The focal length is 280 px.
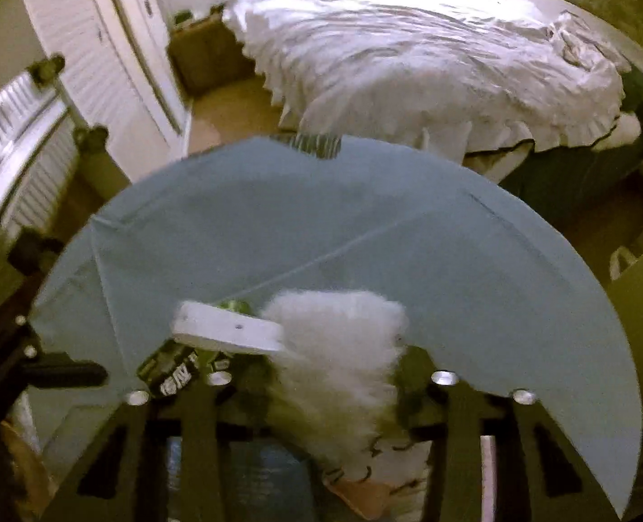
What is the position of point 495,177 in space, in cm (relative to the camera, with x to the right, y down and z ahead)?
(28.7, -13.7, 38.3)

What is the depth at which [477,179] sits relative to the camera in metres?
0.170

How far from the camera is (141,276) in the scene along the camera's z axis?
0.586 ft

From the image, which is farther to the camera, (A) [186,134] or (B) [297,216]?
(A) [186,134]

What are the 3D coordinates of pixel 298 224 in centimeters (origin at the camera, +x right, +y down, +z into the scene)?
(-1.5, -2.3, 17.6)

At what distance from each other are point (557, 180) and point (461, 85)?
0.332m

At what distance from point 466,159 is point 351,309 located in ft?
1.277

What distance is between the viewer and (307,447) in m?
0.092

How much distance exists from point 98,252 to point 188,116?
5.262 feet

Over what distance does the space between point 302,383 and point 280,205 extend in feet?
0.410

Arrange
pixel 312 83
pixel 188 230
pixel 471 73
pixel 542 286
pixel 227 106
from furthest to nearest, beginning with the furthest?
pixel 227 106, pixel 312 83, pixel 471 73, pixel 188 230, pixel 542 286

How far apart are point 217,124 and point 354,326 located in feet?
4.983

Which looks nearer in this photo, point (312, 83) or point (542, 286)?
point (542, 286)

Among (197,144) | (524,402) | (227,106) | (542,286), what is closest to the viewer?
(524,402)

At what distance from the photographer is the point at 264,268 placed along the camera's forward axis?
0.166m

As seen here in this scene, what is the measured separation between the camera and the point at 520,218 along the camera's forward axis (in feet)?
0.493

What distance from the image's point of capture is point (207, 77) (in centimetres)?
145.6

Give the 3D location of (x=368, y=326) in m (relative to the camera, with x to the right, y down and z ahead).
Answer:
(0.017, 0.024, 0.099)

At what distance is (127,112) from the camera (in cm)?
73.6

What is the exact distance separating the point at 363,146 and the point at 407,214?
0.070m

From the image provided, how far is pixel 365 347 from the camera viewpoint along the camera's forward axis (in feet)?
0.311

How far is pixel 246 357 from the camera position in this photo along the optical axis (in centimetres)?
9.5

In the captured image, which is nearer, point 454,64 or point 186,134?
point 454,64
